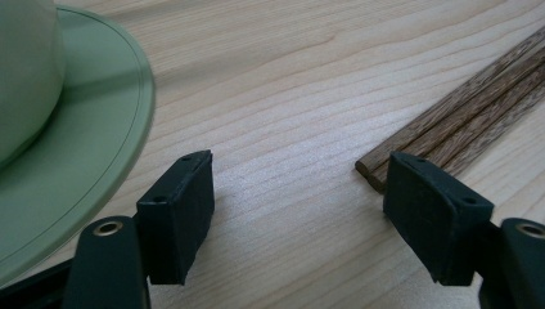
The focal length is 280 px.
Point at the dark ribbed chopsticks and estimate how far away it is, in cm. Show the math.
Location: (469, 110)
Edge pixels: (448, 95), (486, 148)
Span in pixels = sqrt((486 - 448)**2 + (148 - 95)**2) = 65 px
Real span ~ 3.0 cm
Depth = focal length * real span / span in pixels = 280 * 3.0 / 65 = 12.9 cm
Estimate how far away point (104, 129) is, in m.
0.116
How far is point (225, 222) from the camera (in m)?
0.102
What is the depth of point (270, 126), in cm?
12.4
